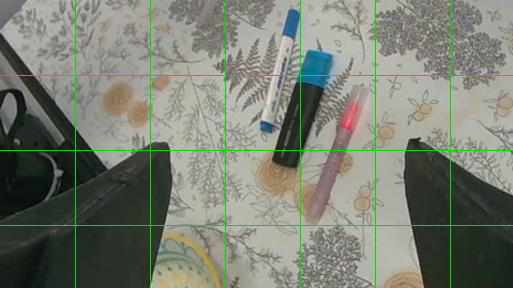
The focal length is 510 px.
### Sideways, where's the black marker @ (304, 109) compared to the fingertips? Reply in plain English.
Compared with the fingertips, the black marker @ (304, 109) sits off to the side by 0.011 m to the right.

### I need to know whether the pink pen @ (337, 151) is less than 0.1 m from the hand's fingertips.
no

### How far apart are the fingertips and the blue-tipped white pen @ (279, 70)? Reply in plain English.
The blue-tipped white pen @ (279, 70) sits 0.320 m from the gripper's fingertips.

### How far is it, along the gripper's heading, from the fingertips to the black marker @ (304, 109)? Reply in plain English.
Only counting the approach direction, the black marker @ (304, 109) is forward of the fingertip plane by 0.184 m.

